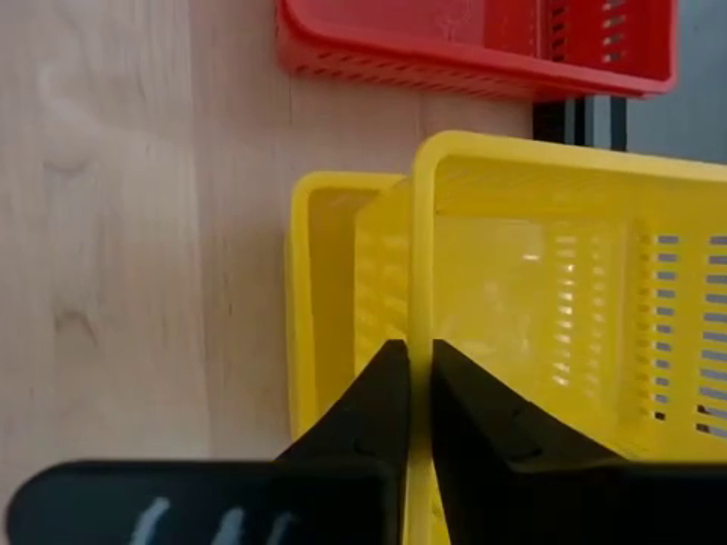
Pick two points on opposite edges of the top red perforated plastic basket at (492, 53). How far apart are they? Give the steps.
True span ~ 14.5 cm
Opposite edges: (277, 50), (674, 50)
Apparent span = 674 - 277 = 397 px
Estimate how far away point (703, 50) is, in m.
1.694
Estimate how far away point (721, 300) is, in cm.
16.9
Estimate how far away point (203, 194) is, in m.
0.175
